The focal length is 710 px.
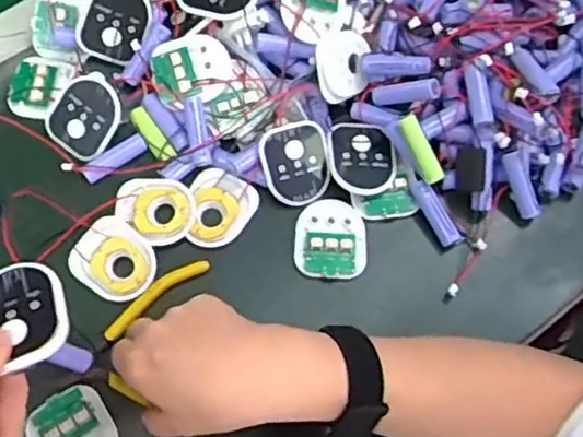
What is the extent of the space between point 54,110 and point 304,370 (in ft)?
0.900

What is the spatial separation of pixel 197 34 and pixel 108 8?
67 mm

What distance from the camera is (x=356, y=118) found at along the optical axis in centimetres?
52.9

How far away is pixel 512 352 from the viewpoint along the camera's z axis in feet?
1.445

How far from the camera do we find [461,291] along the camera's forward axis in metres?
0.499

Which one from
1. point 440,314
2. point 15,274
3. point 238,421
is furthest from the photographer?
point 440,314

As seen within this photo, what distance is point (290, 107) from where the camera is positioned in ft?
1.725

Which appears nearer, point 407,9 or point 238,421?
point 238,421

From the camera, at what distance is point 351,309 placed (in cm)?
48.8

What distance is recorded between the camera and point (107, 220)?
0.493 m

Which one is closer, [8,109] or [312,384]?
[312,384]

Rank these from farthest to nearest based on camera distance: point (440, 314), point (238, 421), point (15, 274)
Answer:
1. point (440, 314)
2. point (238, 421)
3. point (15, 274)

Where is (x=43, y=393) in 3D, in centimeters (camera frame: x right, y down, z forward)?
(-15.9, 11.2, 45.1)

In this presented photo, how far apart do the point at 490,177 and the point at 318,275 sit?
13.9 cm

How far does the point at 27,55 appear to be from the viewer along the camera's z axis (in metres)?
0.542

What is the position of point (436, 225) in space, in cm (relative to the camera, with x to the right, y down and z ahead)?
(10.2, 0.5, 50.8)

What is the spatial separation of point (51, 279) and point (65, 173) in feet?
0.602

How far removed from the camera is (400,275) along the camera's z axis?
1.649ft

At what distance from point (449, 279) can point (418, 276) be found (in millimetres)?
21

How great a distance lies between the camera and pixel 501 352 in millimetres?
435

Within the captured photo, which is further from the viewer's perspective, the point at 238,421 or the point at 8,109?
the point at 8,109

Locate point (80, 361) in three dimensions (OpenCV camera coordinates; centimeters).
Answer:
(-13.4, 9.1, 44.9)

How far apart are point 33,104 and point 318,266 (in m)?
0.244
